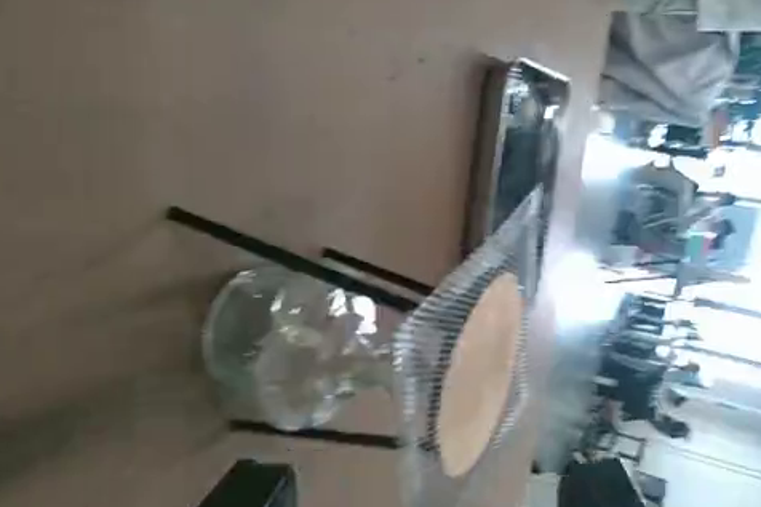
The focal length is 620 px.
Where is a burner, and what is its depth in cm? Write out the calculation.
Pixel: (282, 351)
Opposite edges: (204, 329), (373, 368)
Apparent size = sqrt((373 - 204)**2 + (368 - 329)**2) = 173 px
Physical size ~ 7.9 cm
Distance = focal length * physical size / apparent size = 620 * 7.9 / 173 = 28.3 cm
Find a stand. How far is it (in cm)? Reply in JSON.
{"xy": [296, 263], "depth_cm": 23.4}
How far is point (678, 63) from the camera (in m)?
1.70
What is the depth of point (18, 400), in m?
0.20
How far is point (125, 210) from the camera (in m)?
0.23
